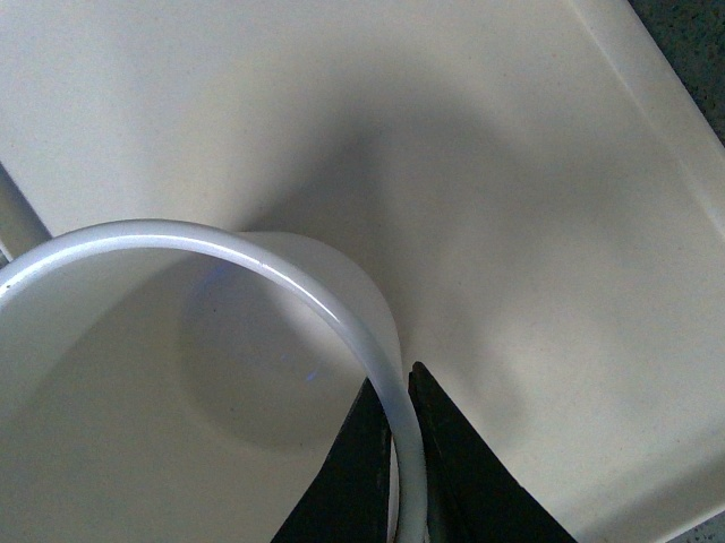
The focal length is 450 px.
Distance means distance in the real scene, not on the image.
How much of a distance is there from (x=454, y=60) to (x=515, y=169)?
42mm

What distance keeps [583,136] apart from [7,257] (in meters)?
0.20

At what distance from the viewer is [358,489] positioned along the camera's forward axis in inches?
2.51

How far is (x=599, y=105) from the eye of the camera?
0.15 metres

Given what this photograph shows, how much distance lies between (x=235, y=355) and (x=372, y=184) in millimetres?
76

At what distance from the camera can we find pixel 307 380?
0.16m

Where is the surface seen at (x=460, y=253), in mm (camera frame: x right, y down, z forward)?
(33, -8, 153)

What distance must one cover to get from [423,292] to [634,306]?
7.2cm

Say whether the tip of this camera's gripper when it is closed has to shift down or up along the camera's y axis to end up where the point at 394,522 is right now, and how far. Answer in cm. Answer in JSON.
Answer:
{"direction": "down", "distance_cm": 1.9}

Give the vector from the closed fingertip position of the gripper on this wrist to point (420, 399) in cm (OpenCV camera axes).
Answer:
(0.3, 0.1, -1.6)

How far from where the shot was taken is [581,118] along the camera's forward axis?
151mm

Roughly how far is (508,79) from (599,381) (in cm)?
10.8

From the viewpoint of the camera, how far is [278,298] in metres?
0.16

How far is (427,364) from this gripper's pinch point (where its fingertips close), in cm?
5.7

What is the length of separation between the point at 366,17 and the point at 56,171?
120mm

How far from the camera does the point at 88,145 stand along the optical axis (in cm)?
15.6

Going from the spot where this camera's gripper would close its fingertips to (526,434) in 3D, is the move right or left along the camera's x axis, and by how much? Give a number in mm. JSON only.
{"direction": "right", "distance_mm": 49}

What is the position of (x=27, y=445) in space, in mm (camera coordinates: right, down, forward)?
(-72, 36, 96)

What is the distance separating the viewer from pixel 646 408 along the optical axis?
154 mm

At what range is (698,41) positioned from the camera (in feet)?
0.48

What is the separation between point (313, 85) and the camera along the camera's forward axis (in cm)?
15.2

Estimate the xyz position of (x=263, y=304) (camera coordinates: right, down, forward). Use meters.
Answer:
(-0.035, 0.010, 0.158)
